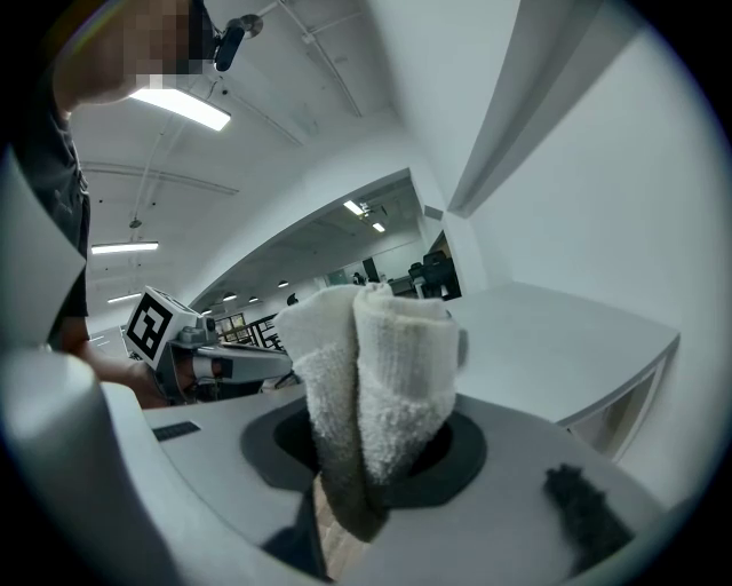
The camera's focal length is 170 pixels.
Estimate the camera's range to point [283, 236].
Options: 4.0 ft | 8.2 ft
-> 8.2 ft
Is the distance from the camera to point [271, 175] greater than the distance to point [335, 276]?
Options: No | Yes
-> No
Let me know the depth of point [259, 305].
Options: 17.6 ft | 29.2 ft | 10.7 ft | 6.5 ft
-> 17.6 ft
